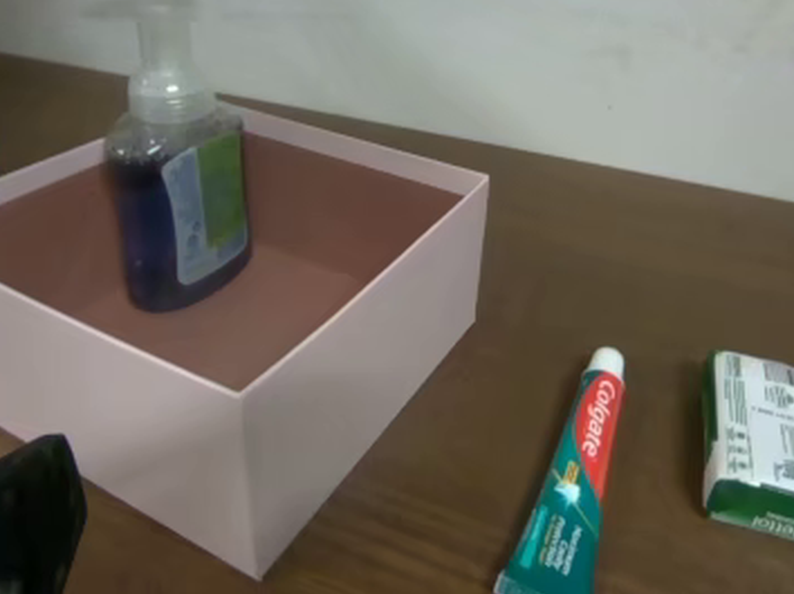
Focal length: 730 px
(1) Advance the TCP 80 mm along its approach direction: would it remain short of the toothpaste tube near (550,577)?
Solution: Yes.
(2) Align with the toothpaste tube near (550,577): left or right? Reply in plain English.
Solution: Measured against the claw, the toothpaste tube near (550,577) lies right.
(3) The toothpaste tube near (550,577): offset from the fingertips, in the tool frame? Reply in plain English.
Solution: The fingertips will meet the toothpaste tube near (550,577) after a gripper-frame move of 43 mm right, 161 mm down and 113 mm forward.
